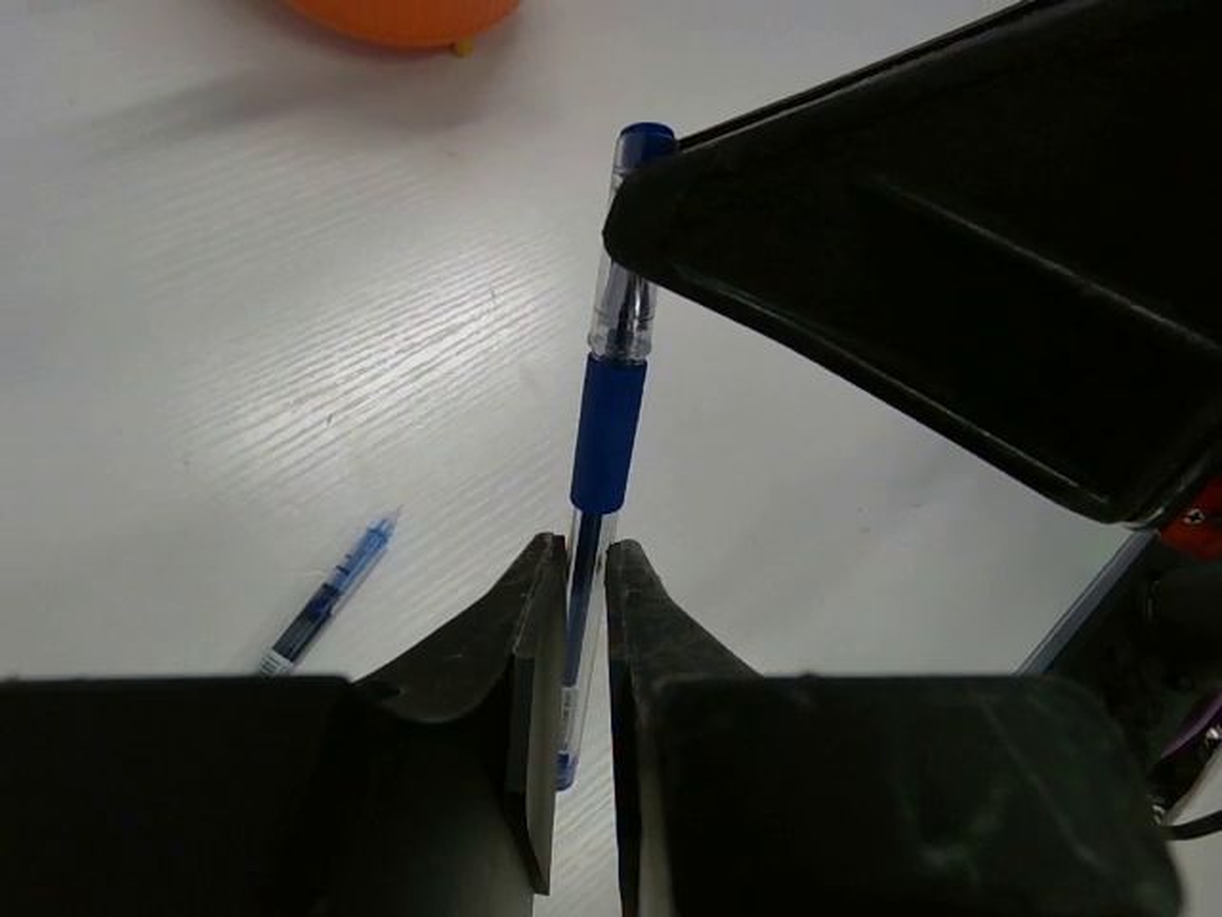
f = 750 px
[request] Need the dark blue grip's length. No need to be exact.
[reply] 0.03 m
[request] Planning a pinch grasp on the dark blue grip: how wide is it? No need to be exact.
[reply] 0.01 m
[request] Of the dark blue grip and the blue pen at (x=367, y=553), which is a longer way from the camera?
A) the blue pen B) the dark blue grip
[reply] A
[request] How far are the dark blue grip at (x=613, y=390) and the blue pen at (x=367, y=553) from each other?
A) 0.08 m B) 0.17 m C) 0.36 m
[reply] B
